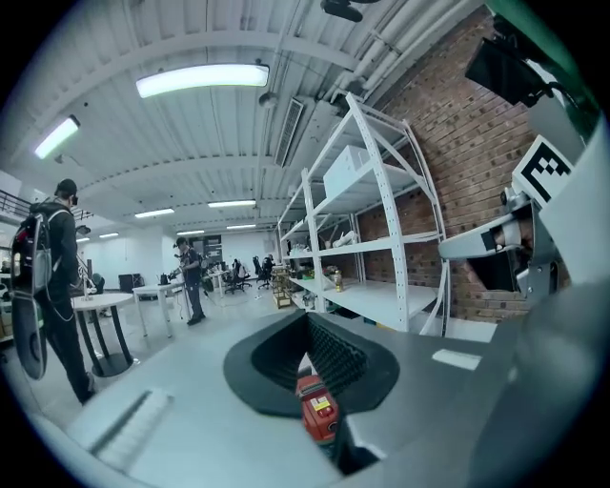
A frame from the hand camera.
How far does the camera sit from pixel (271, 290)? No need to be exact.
453 centimetres
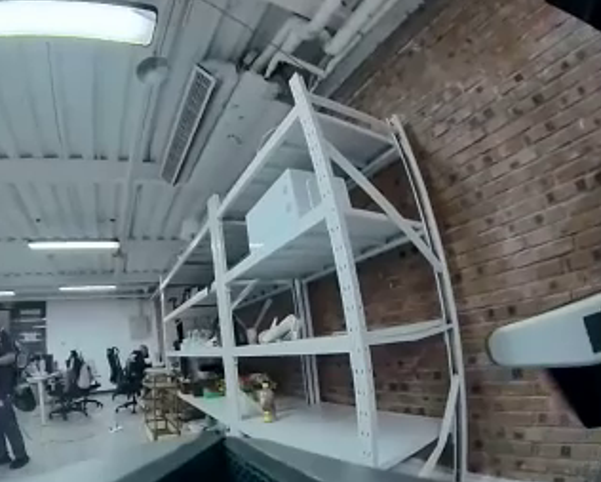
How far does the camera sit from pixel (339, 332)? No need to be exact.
175 centimetres
